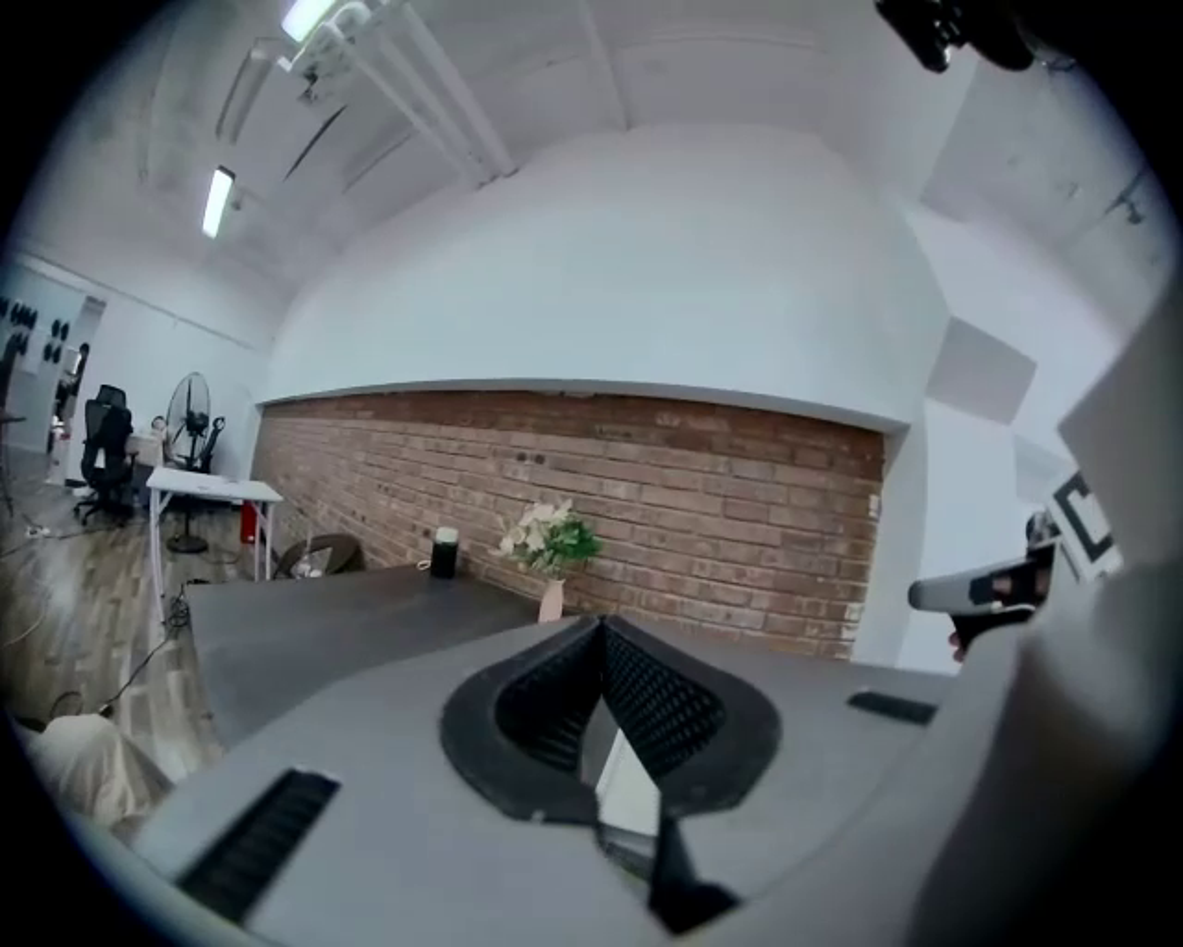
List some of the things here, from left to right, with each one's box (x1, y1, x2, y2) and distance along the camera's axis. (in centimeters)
1. black cylindrical container: [429, 527, 458, 579], 82.8 cm
2. white flower bouquet: [499, 501, 601, 581], 64.6 cm
3. white vase: [538, 579, 564, 623], 67.5 cm

